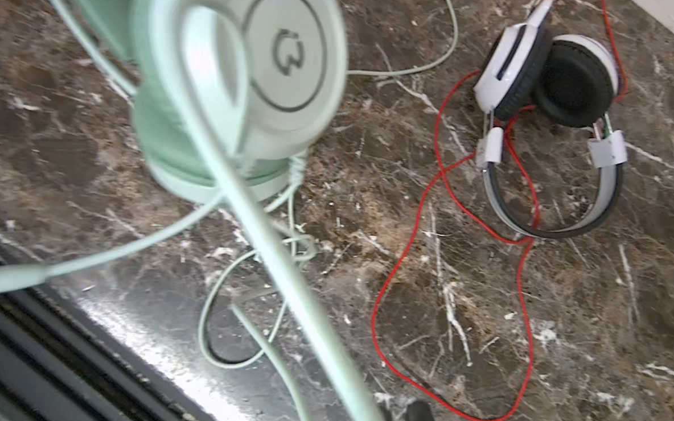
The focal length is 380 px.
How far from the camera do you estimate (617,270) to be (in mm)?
410

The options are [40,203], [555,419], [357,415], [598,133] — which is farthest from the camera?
[40,203]

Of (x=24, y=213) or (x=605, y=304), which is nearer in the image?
(x=605, y=304)

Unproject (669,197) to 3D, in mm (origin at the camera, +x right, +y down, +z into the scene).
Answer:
(423, -15, 424)

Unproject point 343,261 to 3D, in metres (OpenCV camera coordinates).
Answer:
(0.011, 0.052, 0.421)

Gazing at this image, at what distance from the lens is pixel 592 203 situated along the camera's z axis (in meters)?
0.42

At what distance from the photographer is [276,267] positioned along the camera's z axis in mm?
87

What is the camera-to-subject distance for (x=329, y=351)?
83mm

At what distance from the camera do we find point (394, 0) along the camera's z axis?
47.8 cm

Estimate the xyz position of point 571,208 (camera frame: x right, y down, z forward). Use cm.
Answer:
(28.6, -0.2, 42.6)

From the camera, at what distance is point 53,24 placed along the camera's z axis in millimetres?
476

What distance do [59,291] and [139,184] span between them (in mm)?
119

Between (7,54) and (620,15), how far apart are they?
743 millimetres

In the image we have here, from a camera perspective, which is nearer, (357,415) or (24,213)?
(357,415)

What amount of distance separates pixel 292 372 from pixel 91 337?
0.639ft

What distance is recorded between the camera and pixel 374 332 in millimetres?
407

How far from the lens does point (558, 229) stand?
0.42 meters

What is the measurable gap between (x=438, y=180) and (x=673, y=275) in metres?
0.31

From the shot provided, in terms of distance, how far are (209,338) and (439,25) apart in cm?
43.1

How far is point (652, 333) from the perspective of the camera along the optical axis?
1.301 feet

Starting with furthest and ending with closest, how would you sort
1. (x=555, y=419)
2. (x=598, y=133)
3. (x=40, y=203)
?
(x=40, y=203) → (x=598, y=133) → (x=555, y=419)

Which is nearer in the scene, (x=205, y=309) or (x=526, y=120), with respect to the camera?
(x=205, y=309)

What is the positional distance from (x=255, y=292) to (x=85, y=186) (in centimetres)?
20.3
